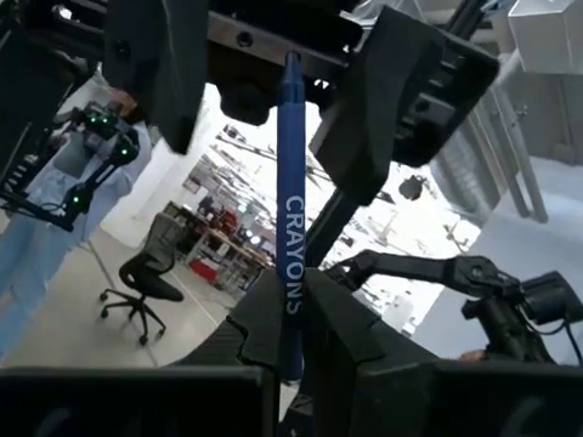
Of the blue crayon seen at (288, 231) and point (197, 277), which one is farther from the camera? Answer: Point (197, 277) is further away.
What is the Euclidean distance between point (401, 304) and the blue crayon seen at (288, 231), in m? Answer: Approximately 4.081 m.
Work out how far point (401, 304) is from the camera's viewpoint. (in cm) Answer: Roughly 394.7 cm.
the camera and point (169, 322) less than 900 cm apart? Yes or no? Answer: Yes.
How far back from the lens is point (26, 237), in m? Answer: I'd estimate 1.783 m.
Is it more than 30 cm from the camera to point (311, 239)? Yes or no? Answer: Yes.
